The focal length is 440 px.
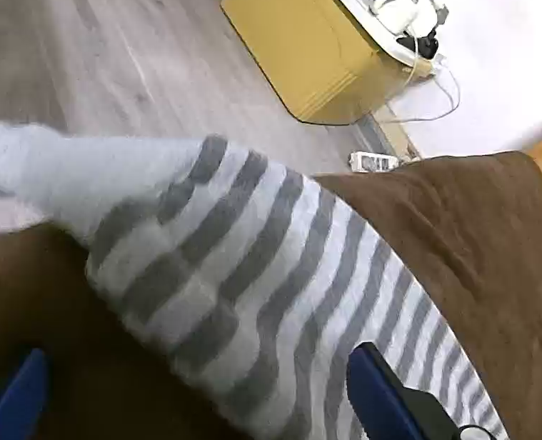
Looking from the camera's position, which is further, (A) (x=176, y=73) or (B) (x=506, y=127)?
(B) (x=506, y=127)

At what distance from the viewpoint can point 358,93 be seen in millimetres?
1062

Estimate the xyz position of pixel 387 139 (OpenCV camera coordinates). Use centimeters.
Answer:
(36.4, -24.6, 131.3)

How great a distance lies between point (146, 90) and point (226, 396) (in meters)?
0.781

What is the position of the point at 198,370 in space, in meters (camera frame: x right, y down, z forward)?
(-0.019, 0.042, 0.116)

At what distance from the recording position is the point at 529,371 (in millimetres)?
340

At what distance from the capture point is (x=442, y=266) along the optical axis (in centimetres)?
26.5

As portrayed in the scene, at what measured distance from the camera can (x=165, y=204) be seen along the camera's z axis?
138 mm

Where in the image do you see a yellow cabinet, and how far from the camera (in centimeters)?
(304,40), 100.5 centimeters

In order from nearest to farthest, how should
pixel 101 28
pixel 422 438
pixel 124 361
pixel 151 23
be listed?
pixel 422 438 → pixel 124 361 → pixel 101 28 → pixel 151 23

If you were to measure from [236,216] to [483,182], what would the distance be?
371 millimetres

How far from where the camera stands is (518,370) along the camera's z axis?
0.318m

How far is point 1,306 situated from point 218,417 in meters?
0.069

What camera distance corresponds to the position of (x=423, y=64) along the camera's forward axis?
989 millimetres

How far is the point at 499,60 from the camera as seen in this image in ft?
3.466

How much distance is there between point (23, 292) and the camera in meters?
0.101

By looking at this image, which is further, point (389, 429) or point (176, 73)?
point (176, 73)

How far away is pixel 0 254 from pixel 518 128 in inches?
49.49
